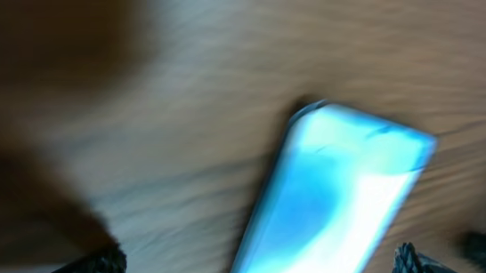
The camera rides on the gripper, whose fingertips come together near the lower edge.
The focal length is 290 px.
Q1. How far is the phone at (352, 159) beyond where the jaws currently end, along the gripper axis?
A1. 3.4 cm.

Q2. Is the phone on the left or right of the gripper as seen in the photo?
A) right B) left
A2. A) right

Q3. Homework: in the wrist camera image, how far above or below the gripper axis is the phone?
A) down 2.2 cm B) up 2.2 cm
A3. B) up 2.2 cm

